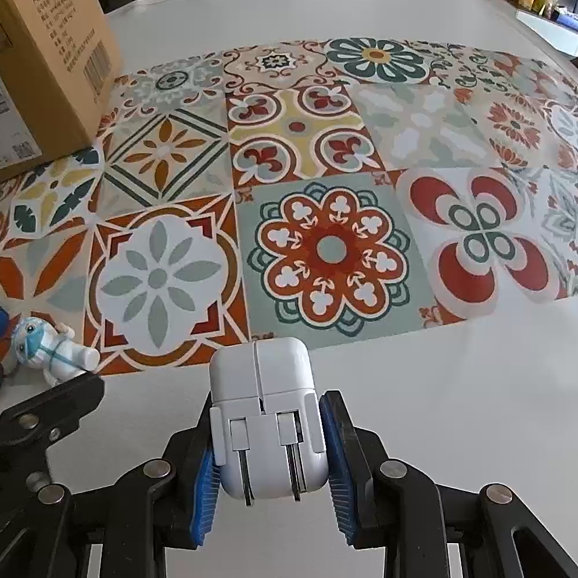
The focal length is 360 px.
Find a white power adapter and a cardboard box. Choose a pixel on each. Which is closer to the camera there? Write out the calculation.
White power adapter: at (266, 430), depth ≈ 8.7 cm
Cardboard box: at (8, 89), depth ≈ 15.7 cm
Compare the depths: 8.7 < 15.7
Closer to the camera: white power adapter
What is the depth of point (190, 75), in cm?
26.0
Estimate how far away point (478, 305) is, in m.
0.16
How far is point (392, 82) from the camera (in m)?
0.24
